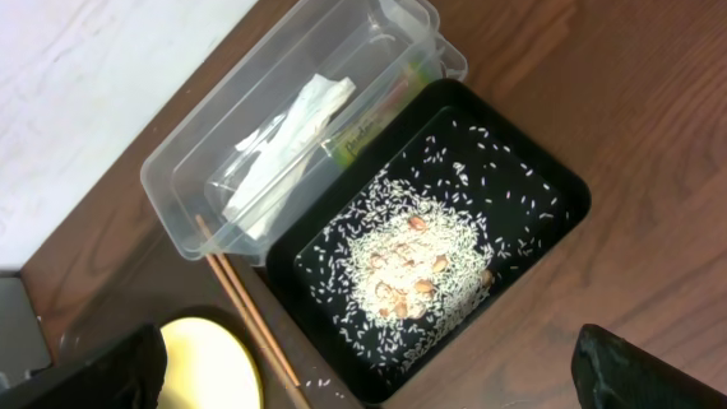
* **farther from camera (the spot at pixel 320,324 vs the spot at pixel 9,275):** the spot at pixel 9,275
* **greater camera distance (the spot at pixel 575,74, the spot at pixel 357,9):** the spot at pixel 357,9
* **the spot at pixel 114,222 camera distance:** 22in
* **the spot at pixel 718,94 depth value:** 14in
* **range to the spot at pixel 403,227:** 16in
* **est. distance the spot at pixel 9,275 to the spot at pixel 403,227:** 24in
